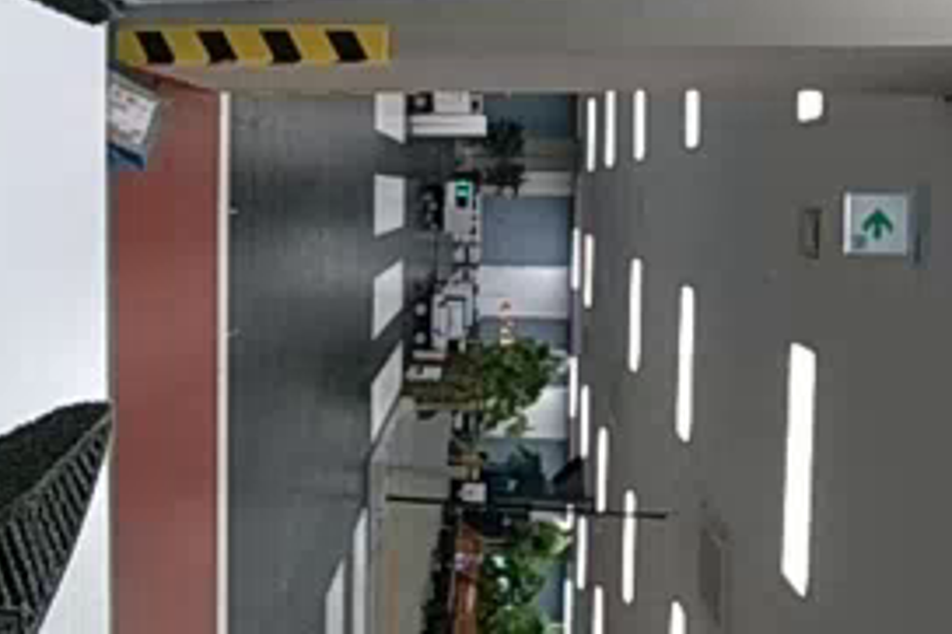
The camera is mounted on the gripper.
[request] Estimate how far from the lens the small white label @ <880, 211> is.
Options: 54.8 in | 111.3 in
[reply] 111.3 in
